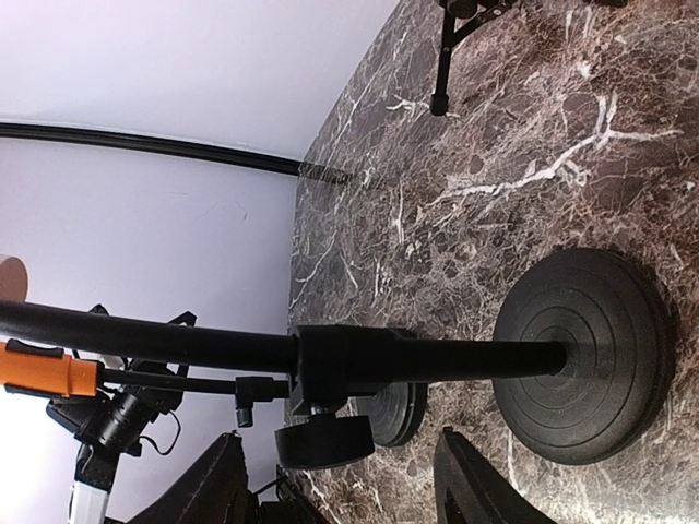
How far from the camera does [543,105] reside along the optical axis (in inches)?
8.05

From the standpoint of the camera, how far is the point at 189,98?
2.289 ft

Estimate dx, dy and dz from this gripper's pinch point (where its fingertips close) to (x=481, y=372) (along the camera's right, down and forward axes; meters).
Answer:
(0.055, -0.009, 0.042)

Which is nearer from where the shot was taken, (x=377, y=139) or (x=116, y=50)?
(x=377, y=139)

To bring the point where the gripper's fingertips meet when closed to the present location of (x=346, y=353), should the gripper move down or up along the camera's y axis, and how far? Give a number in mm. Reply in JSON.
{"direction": "up", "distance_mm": 25}

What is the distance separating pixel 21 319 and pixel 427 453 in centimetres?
28.7

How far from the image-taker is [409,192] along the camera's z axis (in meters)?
0.367

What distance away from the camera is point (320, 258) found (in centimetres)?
62.1

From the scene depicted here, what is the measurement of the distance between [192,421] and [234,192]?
54.3 cm

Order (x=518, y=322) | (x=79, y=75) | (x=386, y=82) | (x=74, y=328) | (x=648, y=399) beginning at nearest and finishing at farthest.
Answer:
(x=74, y=328)
(x=648, y=399)
(x=518, y=322)
(x=386, y=82)
(x=79, y=75)

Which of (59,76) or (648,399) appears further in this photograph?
(59,76)

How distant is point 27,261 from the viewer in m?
0.651

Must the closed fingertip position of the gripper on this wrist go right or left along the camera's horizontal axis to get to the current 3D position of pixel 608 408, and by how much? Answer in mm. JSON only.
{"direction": "right", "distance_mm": 119}

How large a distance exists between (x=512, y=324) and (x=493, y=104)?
6.61 inches

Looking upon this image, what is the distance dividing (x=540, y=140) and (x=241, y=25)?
1.740ft

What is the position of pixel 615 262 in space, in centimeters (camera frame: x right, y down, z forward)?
(12.7, 0.0, 14.0)

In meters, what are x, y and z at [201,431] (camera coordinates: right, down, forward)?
(-0.291, 0.357, 0.700)

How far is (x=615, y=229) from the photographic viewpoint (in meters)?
0.153

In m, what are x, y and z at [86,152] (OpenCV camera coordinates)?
(-0.638, -0.279, 0.770)

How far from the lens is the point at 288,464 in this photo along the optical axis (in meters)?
0.093

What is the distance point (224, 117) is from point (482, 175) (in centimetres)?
67.0

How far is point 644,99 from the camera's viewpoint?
13.4 cm

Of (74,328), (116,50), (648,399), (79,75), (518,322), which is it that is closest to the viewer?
(74,328)

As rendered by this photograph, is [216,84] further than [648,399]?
Yes

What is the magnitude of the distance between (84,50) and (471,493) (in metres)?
0.824

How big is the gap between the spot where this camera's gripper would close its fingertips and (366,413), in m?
0.264

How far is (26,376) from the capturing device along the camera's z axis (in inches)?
7.50
